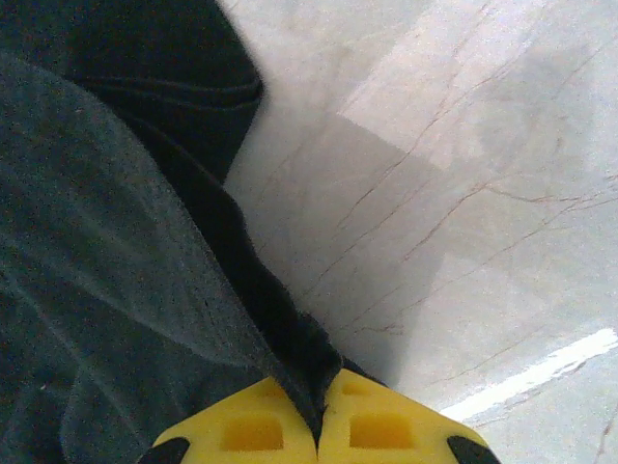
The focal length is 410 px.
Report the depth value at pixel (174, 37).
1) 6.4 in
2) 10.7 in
1)

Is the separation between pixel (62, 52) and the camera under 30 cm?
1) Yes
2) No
1)

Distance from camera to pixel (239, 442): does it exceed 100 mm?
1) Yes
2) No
2)

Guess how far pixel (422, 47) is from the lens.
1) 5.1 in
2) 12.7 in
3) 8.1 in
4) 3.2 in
1)

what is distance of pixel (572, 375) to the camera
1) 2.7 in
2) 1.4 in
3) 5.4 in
3)

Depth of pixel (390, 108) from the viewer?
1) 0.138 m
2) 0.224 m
1)

